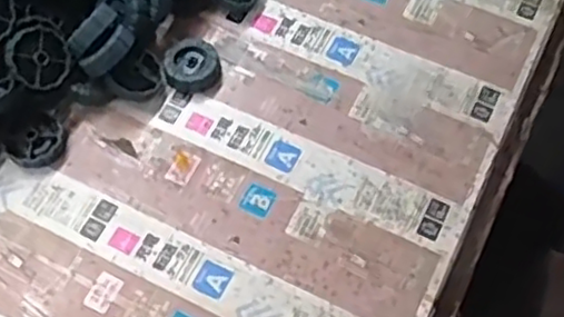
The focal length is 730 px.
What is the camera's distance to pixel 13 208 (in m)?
0.471

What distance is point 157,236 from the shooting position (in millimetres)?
461

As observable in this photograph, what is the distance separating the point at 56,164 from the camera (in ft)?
1.594

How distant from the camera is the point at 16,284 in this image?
446 millimetres

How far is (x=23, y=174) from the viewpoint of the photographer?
483mm

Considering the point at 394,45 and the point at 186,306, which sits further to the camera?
the point at 394,45

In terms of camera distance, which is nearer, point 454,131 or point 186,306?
point 186,306

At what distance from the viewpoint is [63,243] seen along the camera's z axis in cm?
45.9

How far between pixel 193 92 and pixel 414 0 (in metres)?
0.176

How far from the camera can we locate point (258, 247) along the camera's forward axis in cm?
45.5

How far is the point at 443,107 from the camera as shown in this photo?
0.497 m

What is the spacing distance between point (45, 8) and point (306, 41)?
7.21 inches

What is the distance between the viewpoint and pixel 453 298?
0.447 m

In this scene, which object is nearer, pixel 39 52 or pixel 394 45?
pixel 39 52

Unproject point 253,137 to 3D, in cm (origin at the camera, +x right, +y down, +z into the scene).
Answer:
(-2.0, -1.4, 49.2)

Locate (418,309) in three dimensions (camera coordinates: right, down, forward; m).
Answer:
(0.082, 0.091, 0.433)

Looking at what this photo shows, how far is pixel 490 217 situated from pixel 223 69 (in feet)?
0.690

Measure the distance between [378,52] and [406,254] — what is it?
0.499 feet

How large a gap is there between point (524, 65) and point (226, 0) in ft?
0.709

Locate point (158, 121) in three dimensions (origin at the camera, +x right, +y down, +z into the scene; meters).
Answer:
(-0.085, -0.025, 0.499)

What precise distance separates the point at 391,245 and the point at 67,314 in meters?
0.202
